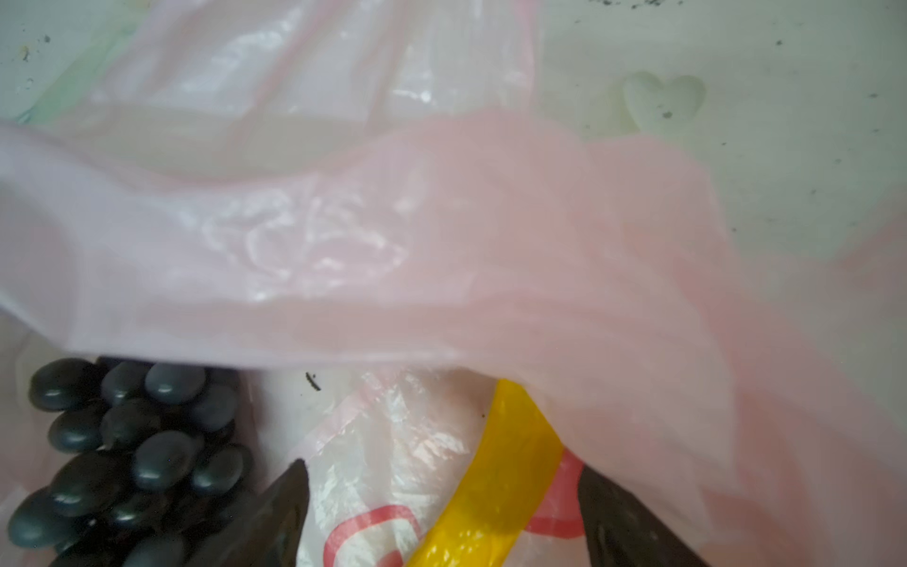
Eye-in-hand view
[INFO] L/R of the banana near (x=506, y=471) w.r.t. gripper: right
[INFO] claw tip to the grapes near (x=132, y=456) distance (cm): 12
